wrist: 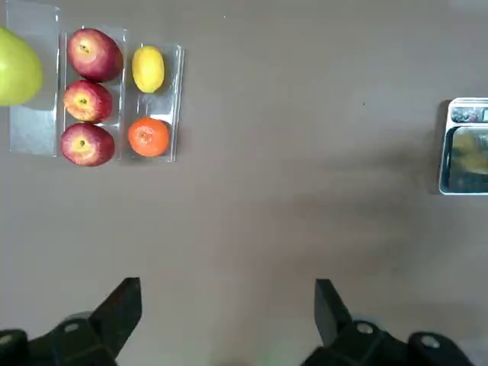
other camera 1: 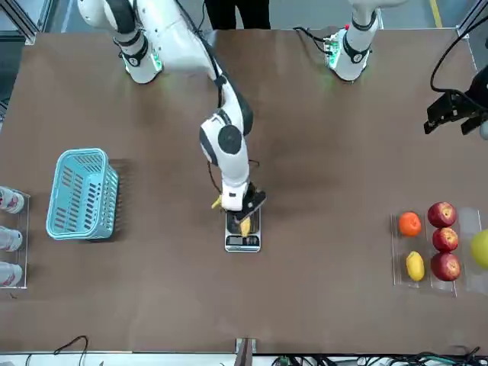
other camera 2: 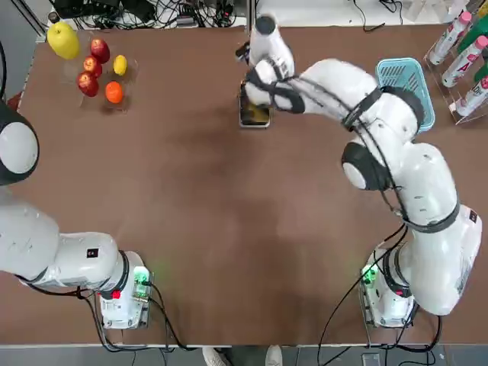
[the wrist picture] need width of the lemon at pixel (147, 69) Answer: 5.9 cm.
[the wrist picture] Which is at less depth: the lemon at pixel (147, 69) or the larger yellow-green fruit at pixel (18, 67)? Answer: The larger yellow-green fruit.
